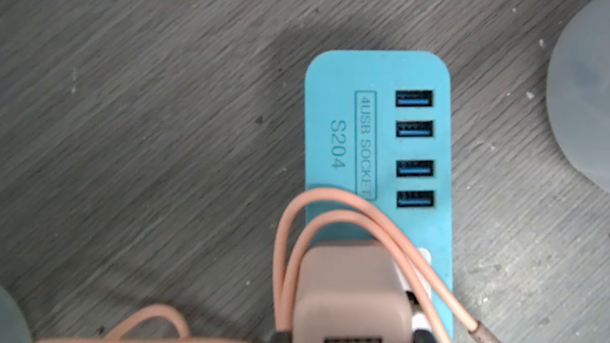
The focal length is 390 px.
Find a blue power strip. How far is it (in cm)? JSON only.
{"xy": [375, 95], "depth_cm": 12.2}
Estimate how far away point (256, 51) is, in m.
0.150
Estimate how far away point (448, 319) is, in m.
0.120
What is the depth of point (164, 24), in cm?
14.7
